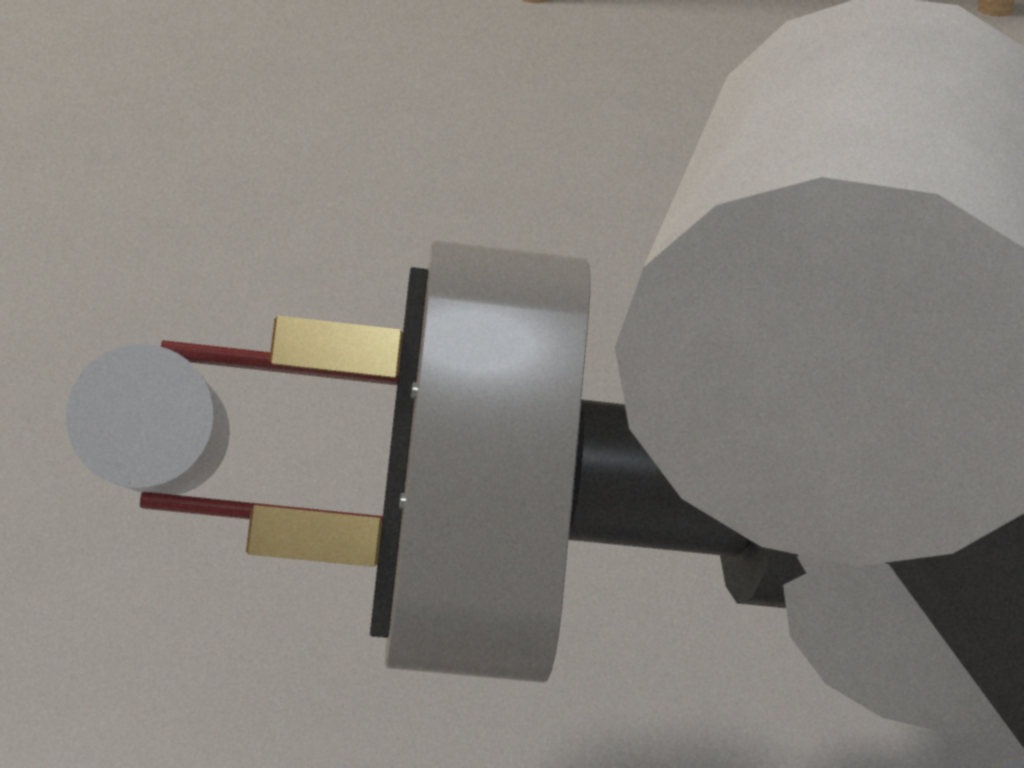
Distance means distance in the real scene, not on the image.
Prompt: Calculate the distance from point (649, 473) to point (1014, 391).
Response: As the crow flies, point (649, 473) to point (1014, 391) is 6.3 inches.

Prompt: Camera distance of the cylinder at (147, 421)?
Response: Relative to the camera, the cylinder at (147, 421) sits at a depth of 16.3 inches.

Prompt: What distance is point (918, 669) from the camera at?
Response: From the viewpoint of this photo, point (918, 669) is 17.2 inches away.

Prompt: What's the z-distance of point (708, 639) from the camera?
Response: The distance between the lens and point (708, 639) is 22.4 inches.

Prompt: The cylinder at (147, 421) from point (837, 385), distance?
Response: The actual distance between the cylinder at (147, 421) and point (837, 385) is close to 8.4 inches.

Prompt: Is the gap between the camera and point (511, 506) smaller than 8 inches? Write 1 for yes and 0 for no.
Response: 0

